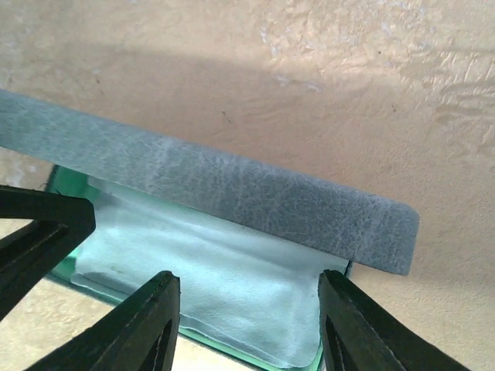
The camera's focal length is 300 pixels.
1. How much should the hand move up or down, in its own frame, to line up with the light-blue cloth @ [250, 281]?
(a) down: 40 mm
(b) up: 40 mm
(a)
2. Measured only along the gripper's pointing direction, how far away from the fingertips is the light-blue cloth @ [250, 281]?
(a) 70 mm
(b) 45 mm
(b)
